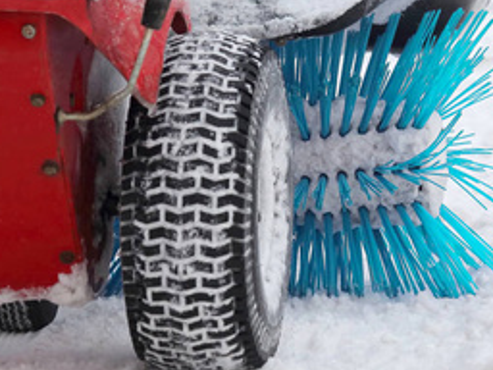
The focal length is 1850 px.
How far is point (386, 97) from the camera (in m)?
2.69
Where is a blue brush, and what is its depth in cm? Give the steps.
Position in the image: (388, 158)
Edge pixels: (380, 291), (395, 16)
Size in the image = sqrt((395 - 380)^2 + (291 - 16)^2) = 275 px
True size ≈ 39.9 cm
Depth = focal length * true size / size in the image = 1850 * 39.9 / 275 = 268.4 cm
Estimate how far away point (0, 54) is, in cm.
201.4
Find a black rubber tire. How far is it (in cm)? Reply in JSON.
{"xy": [207, 211], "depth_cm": 208.0}
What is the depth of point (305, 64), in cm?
264.8
